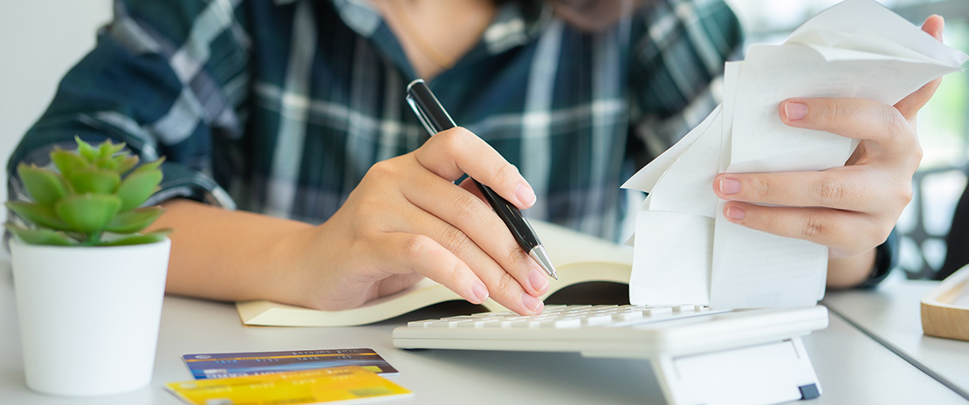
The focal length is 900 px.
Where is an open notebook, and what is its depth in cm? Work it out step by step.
Location: (428, 292)
Opposite edges: (244, 322), (631, 249)
Size in pixels = √((631 − 244)² + (322 − 249)²) = 394 px
Actual size ≈ 21.4 cm
Depth = focal length × actual size ÷ size in pixels = 900 × 21.4 ÷ 394 = 48.9 cm
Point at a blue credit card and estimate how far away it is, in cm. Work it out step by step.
Location: (283, 362)
Opposite edges: (186, 364), (386, 360)
Size in pixels = √((386 − 186)² + (364 − 360)²) = 200 px
Actual size ≈ 8.6 cm
Depth = focal length × actual size ÷ size in pixels = 900 × 8.6 ÷ 200 = 38.7 cm
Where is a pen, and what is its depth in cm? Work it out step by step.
Location: (496, 201)
Opposite edges: (408, 85), (556, 278)
Size in pixels = √((556 − 408)² + (278 − 85)²) = 243 px
Actual size ≈ 12.2 cm
Depth = focal length × actual size ÷ size in pixels = 900 × 12.2 ÷ 243 = 45.2 cm
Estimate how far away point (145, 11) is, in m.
0.68
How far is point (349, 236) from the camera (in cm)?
46.3
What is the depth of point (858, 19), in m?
0.40
